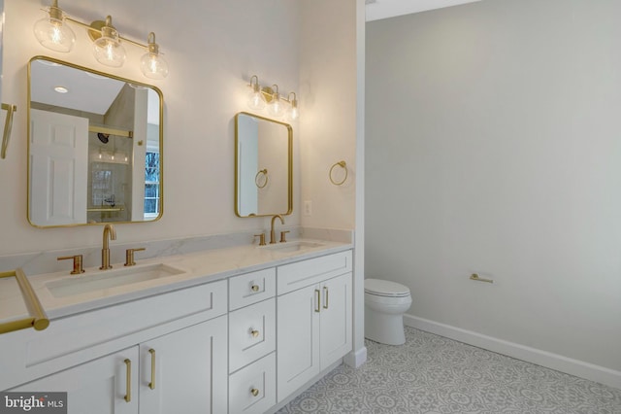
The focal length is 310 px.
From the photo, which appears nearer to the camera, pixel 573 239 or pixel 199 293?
pixel 199 293

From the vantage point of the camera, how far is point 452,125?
8.82 ft

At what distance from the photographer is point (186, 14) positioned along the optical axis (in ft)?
5.97

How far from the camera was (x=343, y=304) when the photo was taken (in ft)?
7.12

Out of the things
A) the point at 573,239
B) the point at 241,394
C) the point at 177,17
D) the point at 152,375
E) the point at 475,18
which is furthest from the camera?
the point at 475,18

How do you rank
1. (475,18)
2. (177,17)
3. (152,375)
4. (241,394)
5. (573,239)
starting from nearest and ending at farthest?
(152,375) → (241,394) → (177,17) → (573,239) → (475,18)

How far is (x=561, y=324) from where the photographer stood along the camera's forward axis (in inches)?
88.0

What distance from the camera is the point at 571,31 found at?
7.12 ft

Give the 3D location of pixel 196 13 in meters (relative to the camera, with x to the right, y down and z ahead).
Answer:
(-0.69, -1.17, 1.87)

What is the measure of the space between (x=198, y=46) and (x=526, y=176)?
98.1 inches

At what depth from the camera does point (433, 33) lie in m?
2.78

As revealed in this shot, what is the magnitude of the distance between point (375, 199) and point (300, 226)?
98 centimetres

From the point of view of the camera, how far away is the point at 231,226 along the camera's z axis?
209 centimetres

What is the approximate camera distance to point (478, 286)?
2588 mm

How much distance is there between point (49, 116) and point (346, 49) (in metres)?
1.86

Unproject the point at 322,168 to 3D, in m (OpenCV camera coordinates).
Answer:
(0.10, -0.31, 2.45)

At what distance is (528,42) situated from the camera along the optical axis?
2326 mm

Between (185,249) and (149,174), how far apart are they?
47cm

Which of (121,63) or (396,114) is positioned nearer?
(121,63)

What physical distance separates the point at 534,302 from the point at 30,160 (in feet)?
10.5

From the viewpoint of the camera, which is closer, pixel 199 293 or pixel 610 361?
pixel 199 293

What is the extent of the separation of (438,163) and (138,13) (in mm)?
2441

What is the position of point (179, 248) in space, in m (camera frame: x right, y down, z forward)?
(-0.76, 0.24, 1.78)
